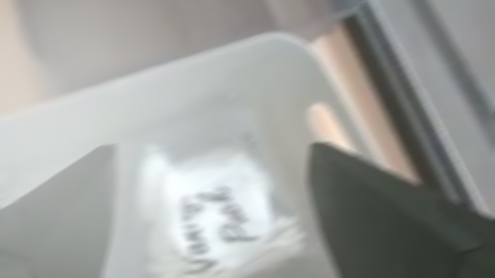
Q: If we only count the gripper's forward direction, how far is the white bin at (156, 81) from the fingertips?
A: Roughly 12.1 centimetres.
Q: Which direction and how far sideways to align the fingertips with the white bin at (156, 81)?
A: Left 2.3 centimetres.
